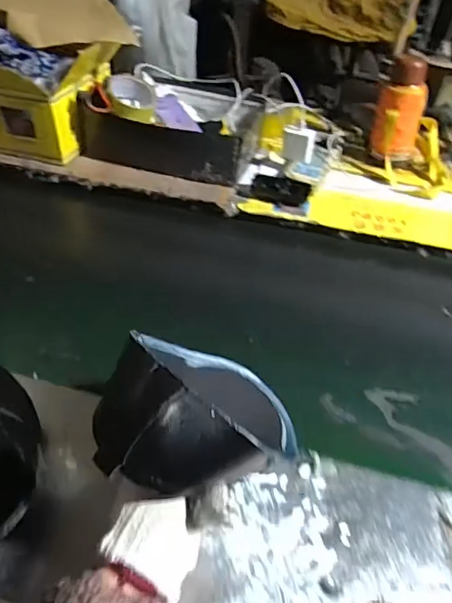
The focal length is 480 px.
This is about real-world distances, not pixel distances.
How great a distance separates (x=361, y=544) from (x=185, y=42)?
170.5cm

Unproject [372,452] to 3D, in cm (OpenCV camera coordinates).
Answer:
(16.9, 17.5, 55.9)

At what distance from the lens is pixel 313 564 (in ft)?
1.46

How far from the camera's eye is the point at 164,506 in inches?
14.69

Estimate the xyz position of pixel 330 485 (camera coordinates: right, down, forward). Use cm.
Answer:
(11.0, 19.4, 50.8)

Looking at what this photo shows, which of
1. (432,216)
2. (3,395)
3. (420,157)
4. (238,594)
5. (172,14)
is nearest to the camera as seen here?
(238,594)

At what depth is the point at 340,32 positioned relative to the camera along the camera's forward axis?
210.6 centimetres

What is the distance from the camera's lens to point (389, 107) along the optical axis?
944 mm

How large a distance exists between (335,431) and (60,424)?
1.047ft

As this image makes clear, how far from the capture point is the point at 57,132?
897mm

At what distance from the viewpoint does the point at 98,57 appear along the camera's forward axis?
945mm

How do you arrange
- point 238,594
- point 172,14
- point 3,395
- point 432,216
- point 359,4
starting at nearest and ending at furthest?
1. point 238,594
2. point 3,395
3. point 432,216
4. point 172,14
5. point 359,4

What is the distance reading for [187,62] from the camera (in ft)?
5.69

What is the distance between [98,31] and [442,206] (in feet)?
2.30

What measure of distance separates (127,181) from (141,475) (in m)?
0.67

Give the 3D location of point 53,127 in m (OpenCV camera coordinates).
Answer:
(-0.316, -0.320, 0.887)

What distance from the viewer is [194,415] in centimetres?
36.6

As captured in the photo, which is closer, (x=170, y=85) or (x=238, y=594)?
(x=238, y=594)

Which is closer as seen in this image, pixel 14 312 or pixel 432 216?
pixel 14 312

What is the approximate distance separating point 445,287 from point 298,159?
37.5cm

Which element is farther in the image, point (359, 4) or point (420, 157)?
point (359, 4)

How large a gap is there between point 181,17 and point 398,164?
1.06m

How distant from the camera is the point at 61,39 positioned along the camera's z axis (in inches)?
32.19
